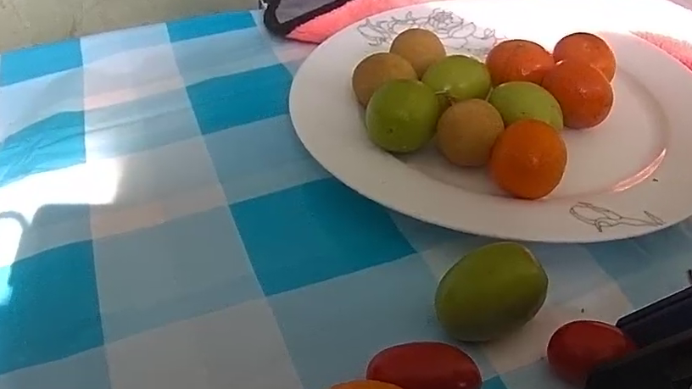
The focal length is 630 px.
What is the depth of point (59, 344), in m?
0.20
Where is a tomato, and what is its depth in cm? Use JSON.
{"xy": [435, 374], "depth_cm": 16.5}
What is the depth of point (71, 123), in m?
0.30
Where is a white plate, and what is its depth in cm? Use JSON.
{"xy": [661, 156], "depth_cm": 25.2}
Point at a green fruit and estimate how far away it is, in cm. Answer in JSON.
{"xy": [496, 286], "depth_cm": 18.5}
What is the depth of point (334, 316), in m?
0.20
